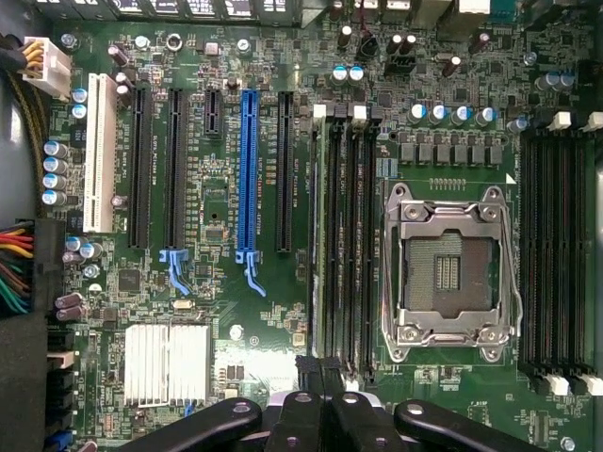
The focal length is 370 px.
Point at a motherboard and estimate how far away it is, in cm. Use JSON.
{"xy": [361, 254], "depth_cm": 21.4}
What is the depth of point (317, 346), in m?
0.208
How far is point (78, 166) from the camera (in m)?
0.210
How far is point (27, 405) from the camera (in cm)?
17.2
